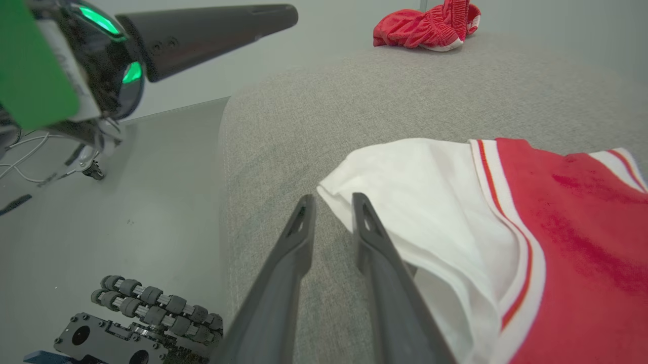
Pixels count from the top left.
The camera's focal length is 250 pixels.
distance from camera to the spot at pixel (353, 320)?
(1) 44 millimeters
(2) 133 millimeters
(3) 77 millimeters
(2) 133 millimeters
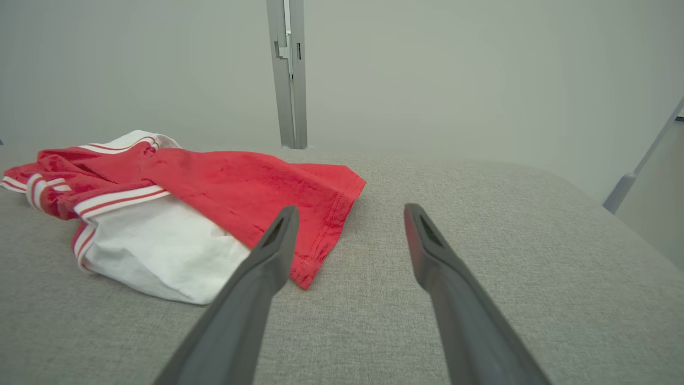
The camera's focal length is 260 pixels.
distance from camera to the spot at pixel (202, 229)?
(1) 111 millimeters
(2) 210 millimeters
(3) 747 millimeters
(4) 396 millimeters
(2) 210 millimeters
